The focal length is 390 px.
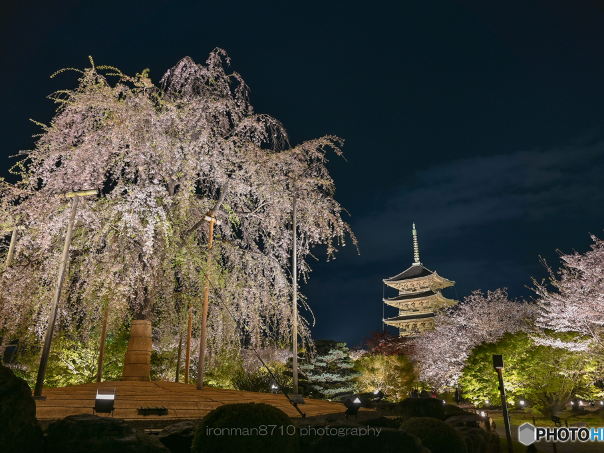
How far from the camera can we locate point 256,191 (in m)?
10.0

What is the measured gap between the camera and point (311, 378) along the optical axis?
22.7 metres

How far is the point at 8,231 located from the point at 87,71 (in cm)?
392

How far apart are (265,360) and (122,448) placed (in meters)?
24.8

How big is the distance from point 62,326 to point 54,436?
6.81m

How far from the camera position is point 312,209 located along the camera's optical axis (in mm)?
10155

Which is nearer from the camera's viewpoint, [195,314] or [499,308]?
[195,314]

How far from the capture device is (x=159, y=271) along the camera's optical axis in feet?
27.3

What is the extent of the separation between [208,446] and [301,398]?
6342 mm

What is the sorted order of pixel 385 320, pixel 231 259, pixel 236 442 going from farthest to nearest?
pixel 385 320
pixel 231 259
pixel 236 442

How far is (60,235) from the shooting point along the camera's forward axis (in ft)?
28.0

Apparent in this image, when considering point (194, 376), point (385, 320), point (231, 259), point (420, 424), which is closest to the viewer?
point (420, 424)

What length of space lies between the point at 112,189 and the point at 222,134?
127 inches

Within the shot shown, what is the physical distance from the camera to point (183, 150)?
359 inches

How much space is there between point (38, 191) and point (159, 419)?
222 inches

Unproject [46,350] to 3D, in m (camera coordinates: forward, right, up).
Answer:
(7.40, -4.89, -2.37)

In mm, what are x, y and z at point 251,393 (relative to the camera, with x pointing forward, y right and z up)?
(9455, -1223, -4045)

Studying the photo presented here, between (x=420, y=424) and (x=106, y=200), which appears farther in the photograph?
(x=106, y=200)

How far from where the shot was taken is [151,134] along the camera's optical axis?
27.9 ft

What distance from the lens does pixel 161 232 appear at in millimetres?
8838

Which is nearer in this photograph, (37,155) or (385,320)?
(37,155)

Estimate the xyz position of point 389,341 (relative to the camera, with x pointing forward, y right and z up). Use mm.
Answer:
(30215, 6706, -8849)

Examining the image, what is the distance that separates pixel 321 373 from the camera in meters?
23.0
